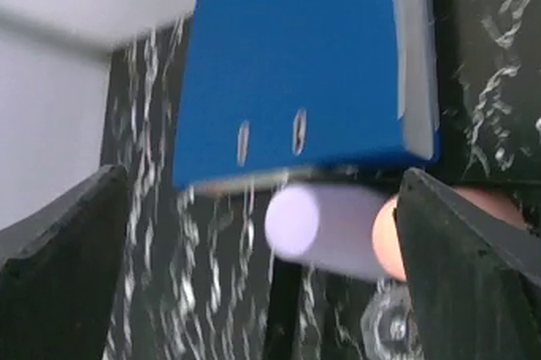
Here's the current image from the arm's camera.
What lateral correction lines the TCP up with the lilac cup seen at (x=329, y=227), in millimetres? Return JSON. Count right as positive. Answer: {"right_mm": 56}
